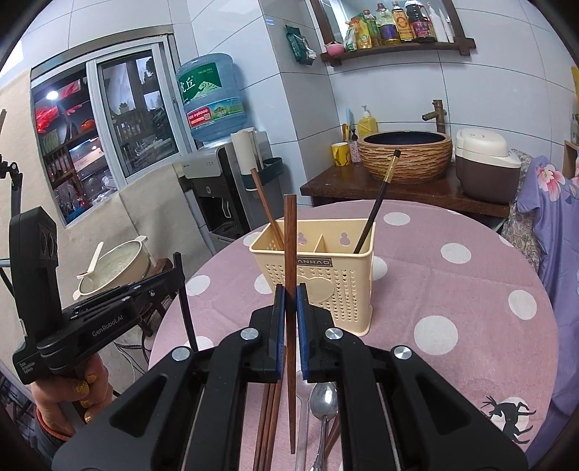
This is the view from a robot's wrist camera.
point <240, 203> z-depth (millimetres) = 887
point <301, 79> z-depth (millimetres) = 810
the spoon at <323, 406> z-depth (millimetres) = 207
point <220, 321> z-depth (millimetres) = 375
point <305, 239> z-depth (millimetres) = 309
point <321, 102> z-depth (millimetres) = 941
